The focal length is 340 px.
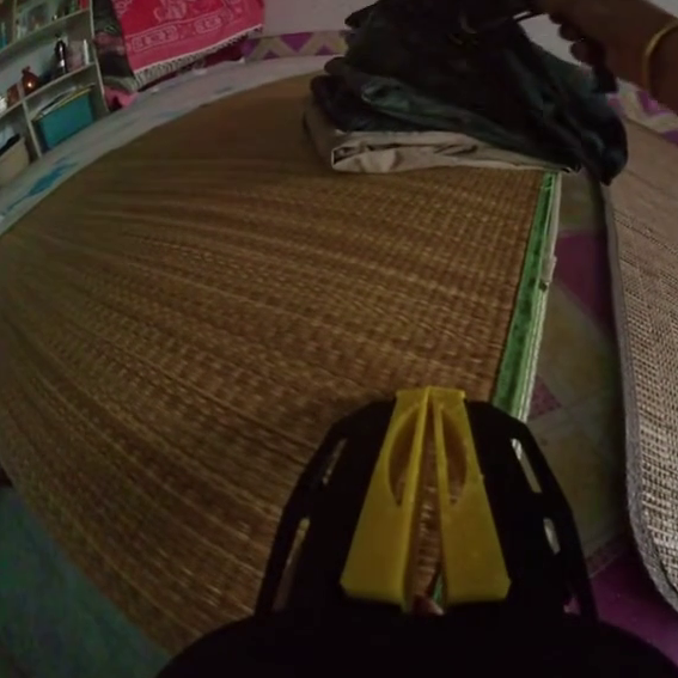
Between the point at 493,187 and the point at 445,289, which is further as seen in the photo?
the point at 493,187

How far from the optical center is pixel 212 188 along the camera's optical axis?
501mm

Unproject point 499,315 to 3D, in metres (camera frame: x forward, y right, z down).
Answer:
(0.280, 0.141, -0.025)

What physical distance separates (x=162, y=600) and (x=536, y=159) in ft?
2.400

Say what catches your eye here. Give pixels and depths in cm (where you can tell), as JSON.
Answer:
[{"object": "black pants", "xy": [477, 62]}, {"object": "woven mat", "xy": [214, 282], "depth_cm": 34.6}]

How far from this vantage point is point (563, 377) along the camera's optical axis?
10.32 inches

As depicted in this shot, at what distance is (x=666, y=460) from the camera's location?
6.85 inches

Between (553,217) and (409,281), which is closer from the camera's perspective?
(409,281)

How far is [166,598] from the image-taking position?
0.166 meters

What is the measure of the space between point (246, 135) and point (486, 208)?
547 mm

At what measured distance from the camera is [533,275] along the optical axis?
0.314 meters

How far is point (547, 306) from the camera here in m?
0.319

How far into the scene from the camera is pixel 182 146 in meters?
0.701

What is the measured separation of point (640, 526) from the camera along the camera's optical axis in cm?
14.8

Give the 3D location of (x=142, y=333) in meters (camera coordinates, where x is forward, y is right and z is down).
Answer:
(0.315, -0.195, -0.011)

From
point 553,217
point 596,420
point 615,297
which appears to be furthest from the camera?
point 553,217

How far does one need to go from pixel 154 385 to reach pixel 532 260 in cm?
39.3

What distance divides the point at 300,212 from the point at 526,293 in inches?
11.05
